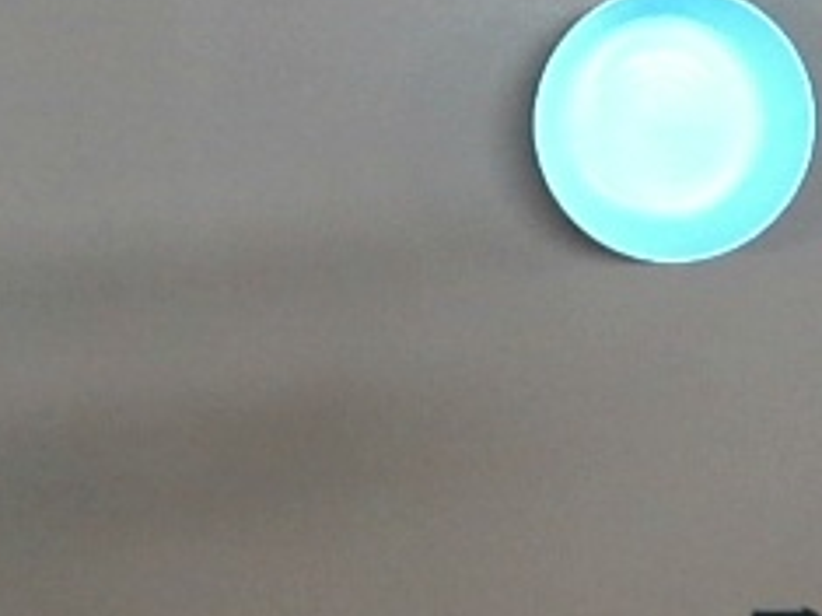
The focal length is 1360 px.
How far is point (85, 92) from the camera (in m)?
0.635
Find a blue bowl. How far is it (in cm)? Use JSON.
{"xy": [676, 124], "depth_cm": 61.9}
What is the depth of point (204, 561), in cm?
64.9
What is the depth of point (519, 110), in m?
0.628
